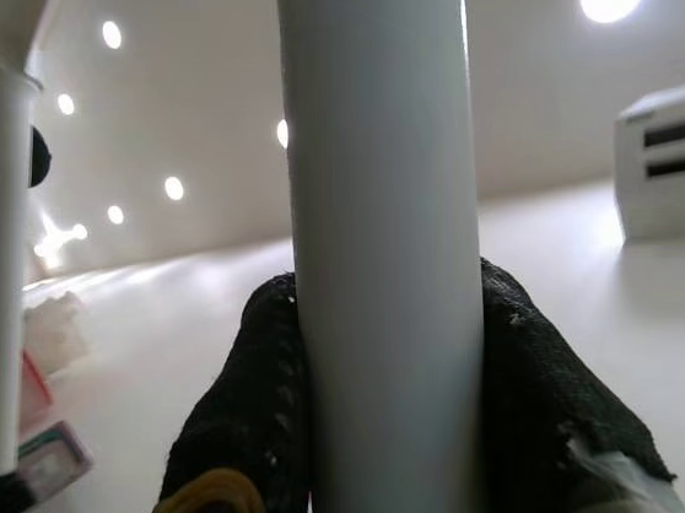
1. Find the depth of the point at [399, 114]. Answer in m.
0.066 m from the camera.
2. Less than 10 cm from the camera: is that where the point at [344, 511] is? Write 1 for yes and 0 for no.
1
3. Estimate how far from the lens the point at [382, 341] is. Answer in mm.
The point at [382, 341] sits about 67 mm away.
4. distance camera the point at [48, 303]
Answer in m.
Its depth is about 0.789 m.
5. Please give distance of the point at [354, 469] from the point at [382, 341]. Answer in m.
Close to 0.020 m.
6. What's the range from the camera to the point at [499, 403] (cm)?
6.7 cm.
